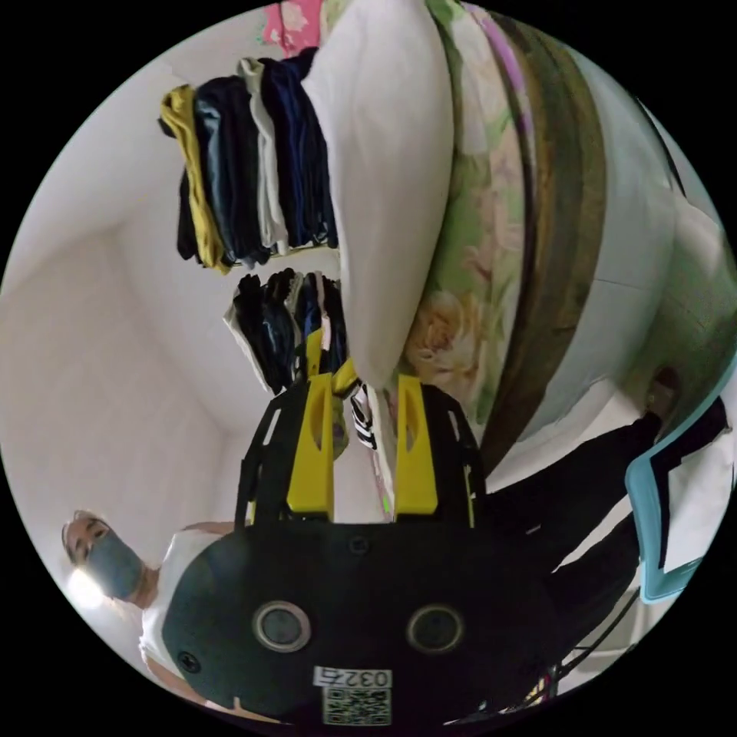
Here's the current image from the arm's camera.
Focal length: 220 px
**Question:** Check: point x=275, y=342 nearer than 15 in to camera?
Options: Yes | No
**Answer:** No

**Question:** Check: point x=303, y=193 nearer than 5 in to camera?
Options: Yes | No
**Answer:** No

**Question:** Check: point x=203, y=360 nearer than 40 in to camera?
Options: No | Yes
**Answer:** No

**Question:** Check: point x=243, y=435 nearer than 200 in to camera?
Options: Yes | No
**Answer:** Yes

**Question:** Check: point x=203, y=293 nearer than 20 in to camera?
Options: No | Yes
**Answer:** No

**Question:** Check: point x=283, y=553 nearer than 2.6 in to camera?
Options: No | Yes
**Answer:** Yes

